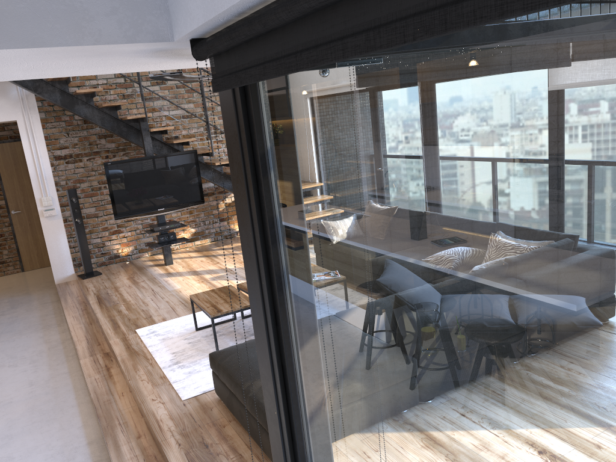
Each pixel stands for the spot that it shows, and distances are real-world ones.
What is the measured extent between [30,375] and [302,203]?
4.68 metres

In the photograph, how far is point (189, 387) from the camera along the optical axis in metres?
3.90

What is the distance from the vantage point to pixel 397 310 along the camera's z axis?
3.13ft

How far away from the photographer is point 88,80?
7265 mm

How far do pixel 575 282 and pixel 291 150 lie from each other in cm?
71

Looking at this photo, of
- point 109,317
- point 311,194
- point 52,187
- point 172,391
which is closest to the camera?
point 311,194

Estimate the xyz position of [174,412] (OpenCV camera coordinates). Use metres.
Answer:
(-0.90, 1.17, 3.58)

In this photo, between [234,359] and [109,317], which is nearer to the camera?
[234,359]

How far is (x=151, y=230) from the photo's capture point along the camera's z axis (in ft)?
23.2

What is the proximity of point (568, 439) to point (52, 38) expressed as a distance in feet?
3.81

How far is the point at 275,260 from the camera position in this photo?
4.48ft

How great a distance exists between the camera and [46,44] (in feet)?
3.58

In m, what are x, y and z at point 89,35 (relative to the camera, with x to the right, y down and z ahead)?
(-0.46, -0.43, 1.13)

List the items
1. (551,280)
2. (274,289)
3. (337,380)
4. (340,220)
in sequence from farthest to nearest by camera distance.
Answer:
(274,289), (337,380), (340,220), (551,280)

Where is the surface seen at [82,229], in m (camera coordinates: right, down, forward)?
(-3.03, -0.13, 7.15)

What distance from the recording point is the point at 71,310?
6258 mm

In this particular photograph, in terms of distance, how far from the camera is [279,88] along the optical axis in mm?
1173

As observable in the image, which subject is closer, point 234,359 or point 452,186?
point 452,186

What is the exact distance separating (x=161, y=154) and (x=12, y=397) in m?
3.89

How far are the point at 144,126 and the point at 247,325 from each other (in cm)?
341

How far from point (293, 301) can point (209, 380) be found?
284cm

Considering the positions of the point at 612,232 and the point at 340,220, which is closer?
the point at 612,232

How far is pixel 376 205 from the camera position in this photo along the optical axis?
0.94 metres
